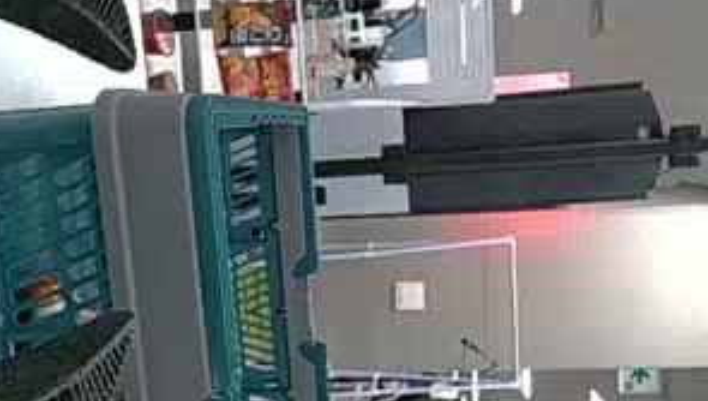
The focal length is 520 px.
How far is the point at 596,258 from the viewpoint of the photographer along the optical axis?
2.201 meters

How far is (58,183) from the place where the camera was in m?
0.272

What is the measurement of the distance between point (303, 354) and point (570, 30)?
14.598ft

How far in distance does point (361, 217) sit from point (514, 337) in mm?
807

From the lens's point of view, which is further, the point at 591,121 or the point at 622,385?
the point at 622,385

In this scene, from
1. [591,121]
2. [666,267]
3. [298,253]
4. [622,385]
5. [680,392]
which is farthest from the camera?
[622,385]

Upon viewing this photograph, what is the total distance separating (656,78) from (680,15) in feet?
1.224

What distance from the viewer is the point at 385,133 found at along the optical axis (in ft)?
7.168

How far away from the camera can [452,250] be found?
88.80 inches

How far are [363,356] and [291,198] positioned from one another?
193.5 centimetres

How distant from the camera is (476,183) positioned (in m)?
1.532

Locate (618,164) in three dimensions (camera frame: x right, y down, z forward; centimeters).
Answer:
(74.1, -10.2, 148.0)

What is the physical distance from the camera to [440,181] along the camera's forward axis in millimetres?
1528

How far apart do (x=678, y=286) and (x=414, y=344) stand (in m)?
1.118

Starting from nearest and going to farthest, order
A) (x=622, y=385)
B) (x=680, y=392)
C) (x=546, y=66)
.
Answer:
1. (x=680, y=392)
2. (x=622, y=385)
3. (x=546, y=66)

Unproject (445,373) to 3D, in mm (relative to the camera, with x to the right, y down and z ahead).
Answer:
(400, 762, 2320)

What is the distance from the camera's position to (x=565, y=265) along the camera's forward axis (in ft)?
7.269

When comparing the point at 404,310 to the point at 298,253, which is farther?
the point at 404,310

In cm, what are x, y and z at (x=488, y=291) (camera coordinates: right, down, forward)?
(57.4, 39.1, 225.9)

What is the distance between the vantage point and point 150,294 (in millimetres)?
261

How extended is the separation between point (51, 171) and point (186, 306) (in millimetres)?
104

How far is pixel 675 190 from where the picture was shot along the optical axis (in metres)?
2.551

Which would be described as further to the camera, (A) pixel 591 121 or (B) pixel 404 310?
(B) pixel 404 310
